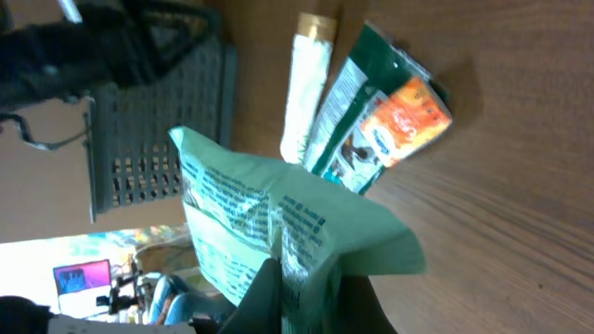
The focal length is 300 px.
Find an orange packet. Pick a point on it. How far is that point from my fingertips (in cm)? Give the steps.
Where the fingertips would meet: pixel (293, 276), depth ≈ 9.5 cm
Orange packet: pixel (409, 120), depth ≈ 27.5 cm
Forward = object depth - fingertip depth = 27.5 - 9.5 = 18.0 cm
Right of the fingertips ≈ 10.6 cm
Down from the fingertips ≈ -7.7 cm
Straight-line distance = sqrt(forward^2 + right^2 + down^2) = sqrt(18.0^2 + 10.6^2 + (-7.7)^2) = 22.3 cm
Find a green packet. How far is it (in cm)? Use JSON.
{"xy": [341, 159], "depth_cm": 37.0}
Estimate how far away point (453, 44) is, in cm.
27.0
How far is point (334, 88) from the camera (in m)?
0.391
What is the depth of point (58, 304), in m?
2.079
